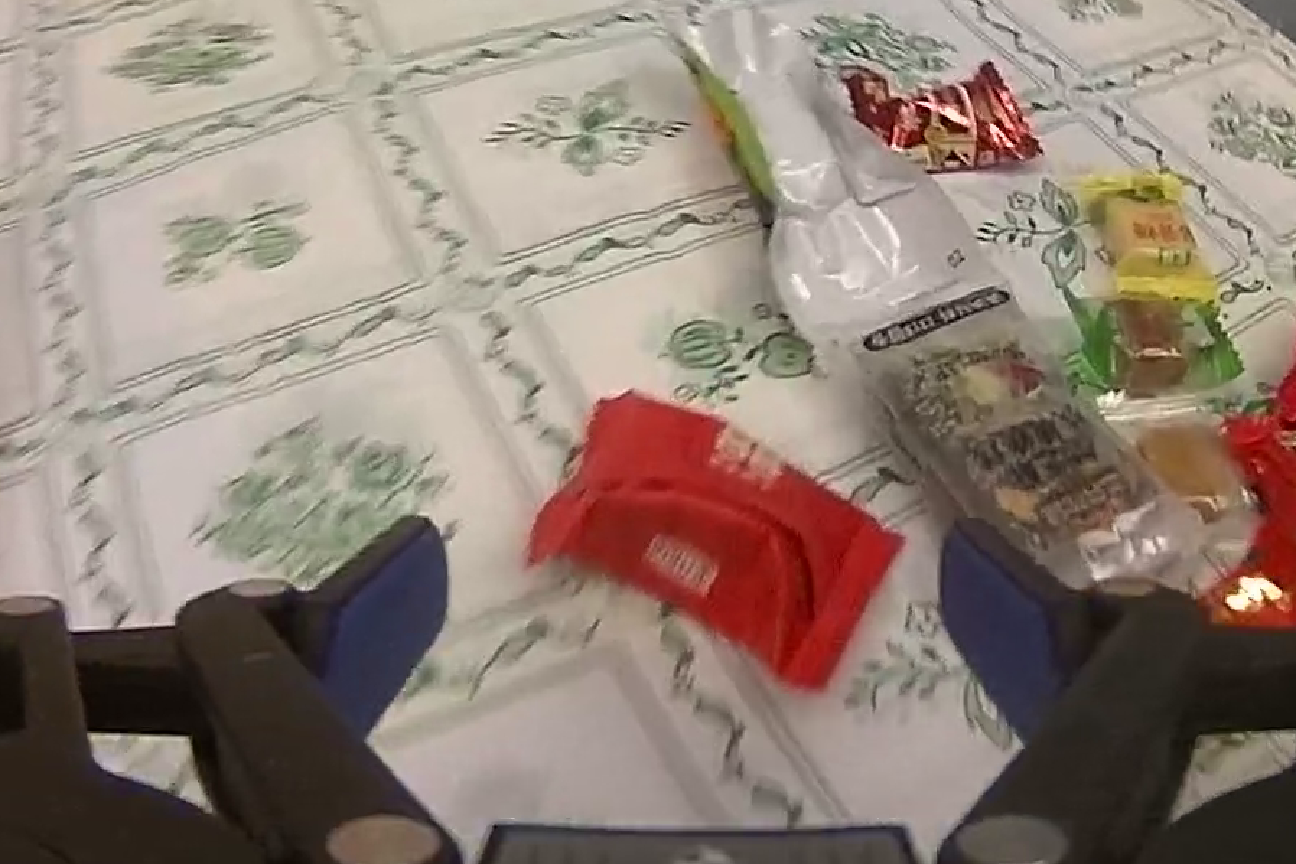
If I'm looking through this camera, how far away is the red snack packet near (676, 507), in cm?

18.5 cm.

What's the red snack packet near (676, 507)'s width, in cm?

3.3 cm.

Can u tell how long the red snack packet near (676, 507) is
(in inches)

2.3 in.

